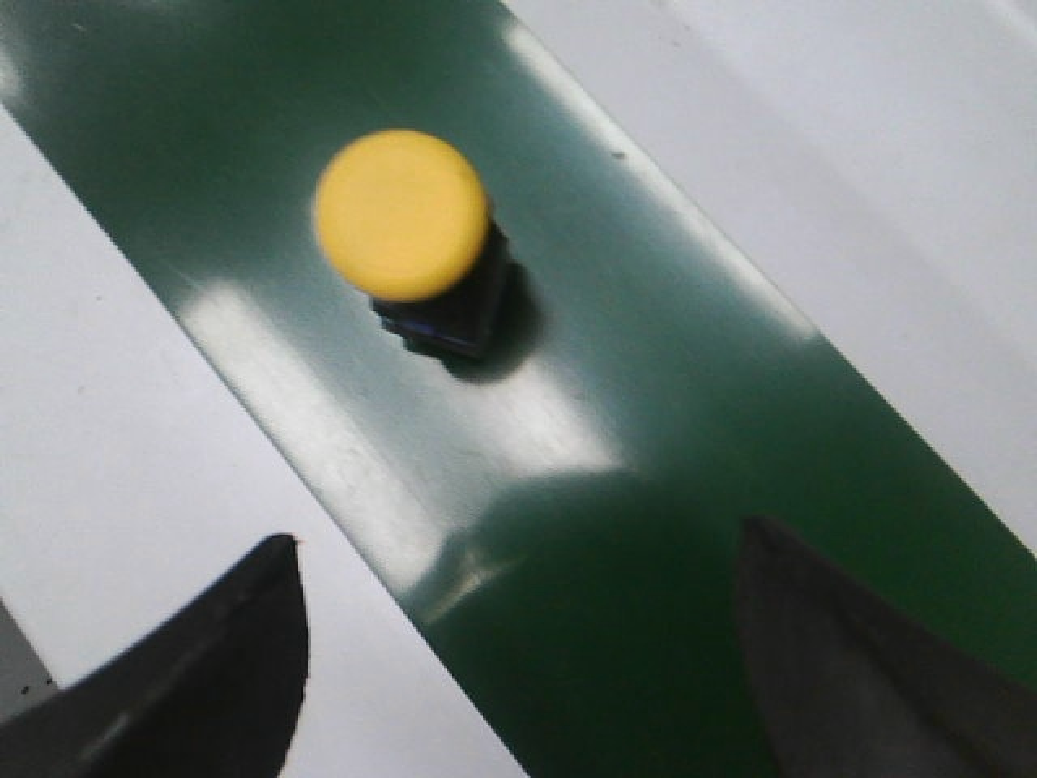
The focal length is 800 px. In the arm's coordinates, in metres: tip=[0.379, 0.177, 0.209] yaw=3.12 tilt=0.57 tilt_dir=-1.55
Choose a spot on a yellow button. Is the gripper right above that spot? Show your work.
Yellow button: pixel (401, 209)
Where the gripper would land: (542, 565)
Gap right in the picture ≈ -0.029 m
Gap up in the picture ≈ 0.076 m
Picture right, in the arm's axes = (cos(yaw), sin(yaw)) = (cos(3.12), sin(3.12)) = (-1.000, 0.022)
Picture up, in the arm's axes = (-sin(yaw), cos(yaw)) = (-0.022, -1.000)
Move = gap right × picture right + gap up × picture up = -0.029 × (-1.000, 0.022) + 0.076 × (-0.022, -1.000) = (0.027, -0.077) m
Goal = tip + move = (0.379, 0.177) + (0.027, -0.077) = (0.406, 0.100) m
Distance to move = √(0.027² + (-0.077)²) = 0.082 m
Lined up (within 0.02 m)? 0.082 ≥ 0.02, so no
